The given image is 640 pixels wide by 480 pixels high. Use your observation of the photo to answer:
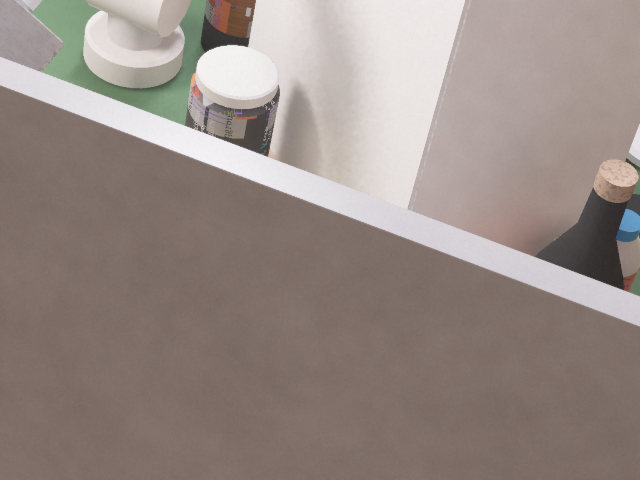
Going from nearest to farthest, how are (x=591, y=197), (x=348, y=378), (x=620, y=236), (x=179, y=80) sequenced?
(x=348, y=378), (x=591, y=197), (x=620, y=236), (x=179, y=80)

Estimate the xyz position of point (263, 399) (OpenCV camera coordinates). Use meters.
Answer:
(-0.032, 0.090, 0.955)

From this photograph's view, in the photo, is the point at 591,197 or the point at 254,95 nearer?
the point at 591,197

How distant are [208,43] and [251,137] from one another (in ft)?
0.81

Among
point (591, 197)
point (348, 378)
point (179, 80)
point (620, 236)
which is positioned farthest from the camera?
point (179, 80)

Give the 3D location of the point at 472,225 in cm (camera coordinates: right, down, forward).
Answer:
(13.0, -1.2, 143.7)

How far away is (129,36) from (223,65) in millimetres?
185

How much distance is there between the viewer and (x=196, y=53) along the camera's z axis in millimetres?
1768

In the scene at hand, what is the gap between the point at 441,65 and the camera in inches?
50.99

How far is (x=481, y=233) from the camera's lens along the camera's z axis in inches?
57.05

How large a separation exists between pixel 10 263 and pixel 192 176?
15.2 centimetres

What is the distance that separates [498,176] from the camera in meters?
1.40

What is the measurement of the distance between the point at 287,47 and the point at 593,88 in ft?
1.14

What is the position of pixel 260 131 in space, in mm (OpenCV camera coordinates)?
(-54, -99, 1549)

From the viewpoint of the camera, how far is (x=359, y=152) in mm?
1471

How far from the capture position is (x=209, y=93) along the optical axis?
1.52m

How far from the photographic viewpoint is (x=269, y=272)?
888 mm

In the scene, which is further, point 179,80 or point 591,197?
point 179,80

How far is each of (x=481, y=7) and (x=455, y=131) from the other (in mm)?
125

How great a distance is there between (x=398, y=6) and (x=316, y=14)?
0.18 m

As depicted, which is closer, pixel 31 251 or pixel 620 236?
pixel 31 251

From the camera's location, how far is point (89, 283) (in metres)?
0.94

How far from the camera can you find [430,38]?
130.6 cm
